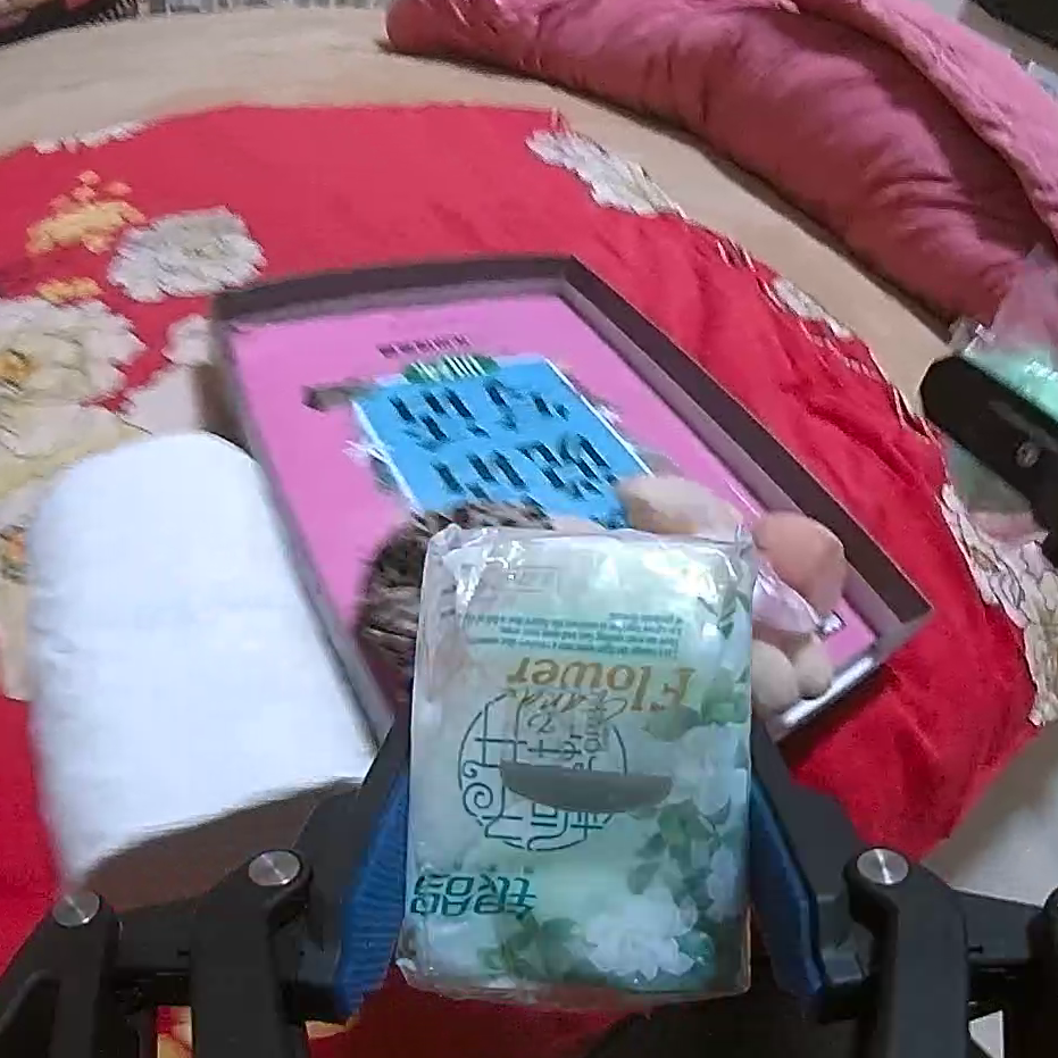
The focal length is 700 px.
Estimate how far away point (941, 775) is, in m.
0.267
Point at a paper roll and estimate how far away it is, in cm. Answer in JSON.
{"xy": [193, 704], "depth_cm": 13.3}
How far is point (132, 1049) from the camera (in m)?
0.053
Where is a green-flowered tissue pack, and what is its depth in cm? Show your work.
Pixel: (579, 673)
Opposite edges: (411, 765), (749, 773)
Apparent span = √((749 - 411)² + (773 - 765)²) = 338 px
Actual span ≈ 5.0 cm
Depth = focal length × actual span / apparent span = 700 × 5.0 / 338 = 10.4 cm
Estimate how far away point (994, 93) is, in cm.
50.4
